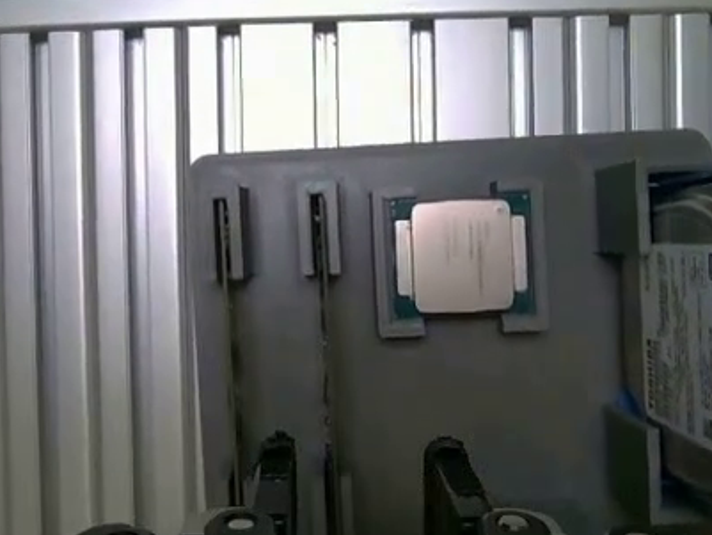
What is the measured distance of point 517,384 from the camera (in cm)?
28.0

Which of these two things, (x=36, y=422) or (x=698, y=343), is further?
(x=36, y=422)

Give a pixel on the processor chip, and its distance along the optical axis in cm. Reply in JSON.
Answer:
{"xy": [458, 255], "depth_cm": 26.4}

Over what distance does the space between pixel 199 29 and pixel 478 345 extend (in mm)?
171

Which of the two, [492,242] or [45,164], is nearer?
[492,242]

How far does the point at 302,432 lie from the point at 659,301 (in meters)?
0.139

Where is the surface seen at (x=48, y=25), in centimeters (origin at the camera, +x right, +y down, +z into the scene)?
(-12.8, -10.1, 28.0)

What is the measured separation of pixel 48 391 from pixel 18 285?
0.153 feet

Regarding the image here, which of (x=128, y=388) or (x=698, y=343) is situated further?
(x=128, y=388)

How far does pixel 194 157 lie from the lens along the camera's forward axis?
28.5cm

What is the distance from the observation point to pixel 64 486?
0.936ft

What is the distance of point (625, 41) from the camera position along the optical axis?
292 millimetres

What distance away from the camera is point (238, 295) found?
0.276 metres

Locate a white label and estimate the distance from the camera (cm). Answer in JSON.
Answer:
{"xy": [702, 358], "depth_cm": 21.5}

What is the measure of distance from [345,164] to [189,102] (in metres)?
0.071

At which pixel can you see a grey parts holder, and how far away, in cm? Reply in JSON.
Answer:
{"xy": [535, 411], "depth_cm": 28.1}

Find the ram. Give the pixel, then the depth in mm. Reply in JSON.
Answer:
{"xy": [322, 391], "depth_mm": 277}

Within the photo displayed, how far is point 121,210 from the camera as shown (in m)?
0.285

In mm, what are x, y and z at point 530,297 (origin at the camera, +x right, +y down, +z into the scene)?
(65, 11, 269)

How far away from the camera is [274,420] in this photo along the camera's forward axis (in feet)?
0.906

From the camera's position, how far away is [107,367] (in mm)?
285
